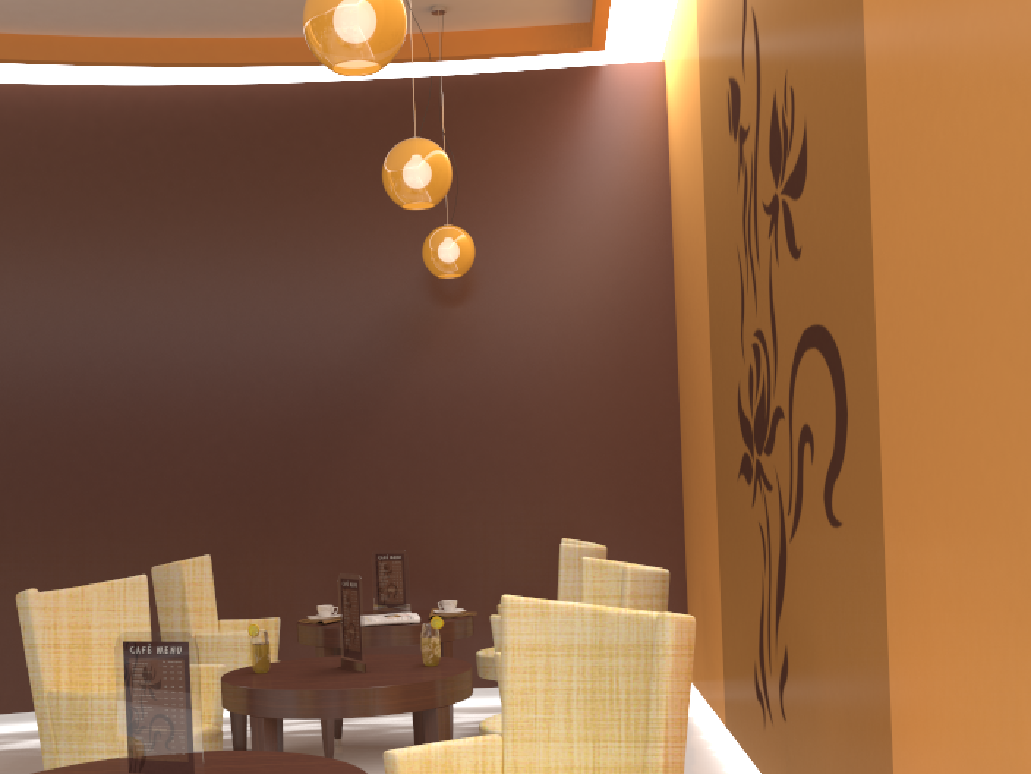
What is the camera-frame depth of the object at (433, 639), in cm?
454.8
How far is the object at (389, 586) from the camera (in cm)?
646.4
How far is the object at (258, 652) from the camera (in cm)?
454.4
